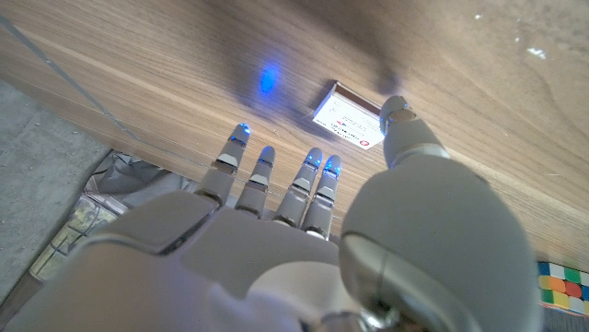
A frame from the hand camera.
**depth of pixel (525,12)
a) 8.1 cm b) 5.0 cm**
a) 8.1 cm

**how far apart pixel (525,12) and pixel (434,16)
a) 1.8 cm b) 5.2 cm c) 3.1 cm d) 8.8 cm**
c) 3.1 cm

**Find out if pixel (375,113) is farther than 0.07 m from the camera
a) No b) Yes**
b) Yes

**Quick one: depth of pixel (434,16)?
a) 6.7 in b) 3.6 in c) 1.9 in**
b) 3.6 in

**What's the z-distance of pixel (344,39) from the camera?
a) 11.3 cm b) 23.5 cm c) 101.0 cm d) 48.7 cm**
a) 11.3 cm

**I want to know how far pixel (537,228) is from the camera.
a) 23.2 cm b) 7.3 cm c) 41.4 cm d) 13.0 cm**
a) 23.2 cm

